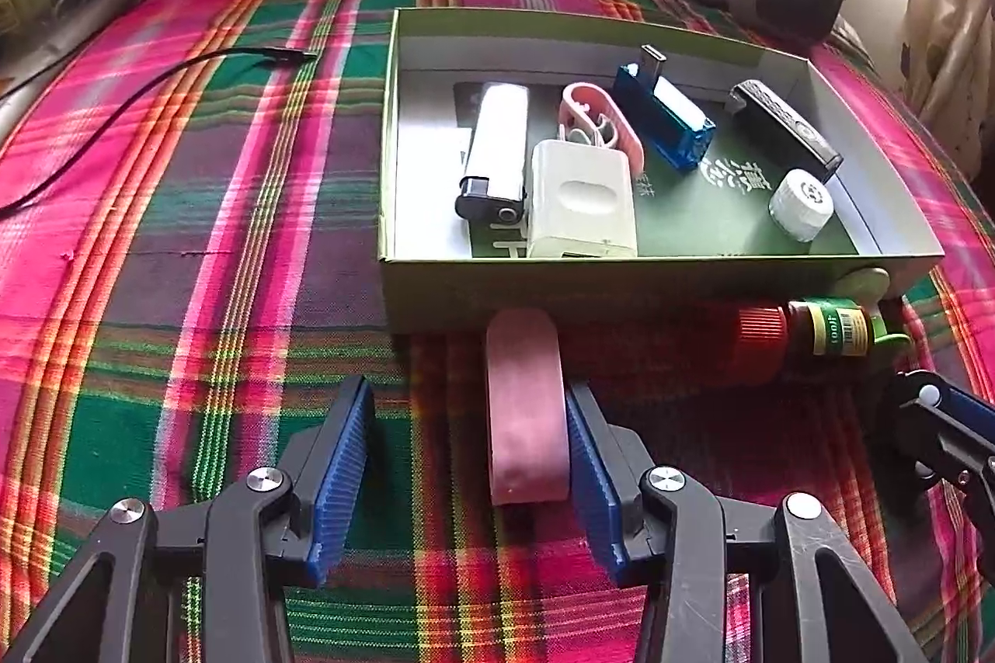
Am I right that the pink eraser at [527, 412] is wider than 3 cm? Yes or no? No
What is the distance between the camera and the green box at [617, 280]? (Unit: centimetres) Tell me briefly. About 11.9 cm.
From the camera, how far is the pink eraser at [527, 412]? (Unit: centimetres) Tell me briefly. 10.6 cm or so.
